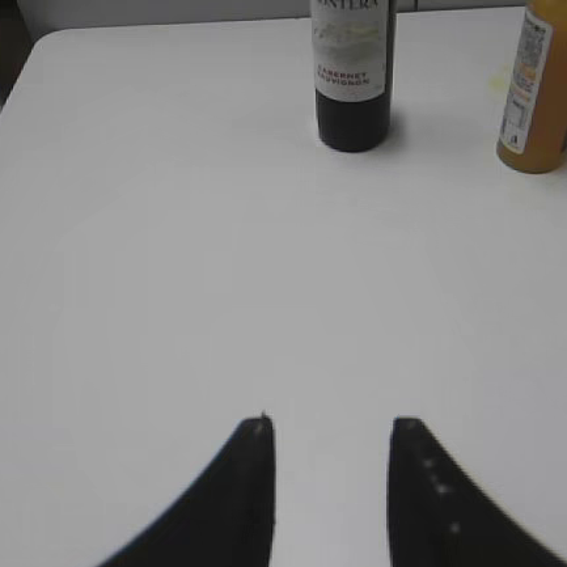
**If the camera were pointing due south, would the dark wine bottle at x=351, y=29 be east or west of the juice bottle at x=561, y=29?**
east

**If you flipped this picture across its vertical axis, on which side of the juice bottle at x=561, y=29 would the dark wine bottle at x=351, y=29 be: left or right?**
right

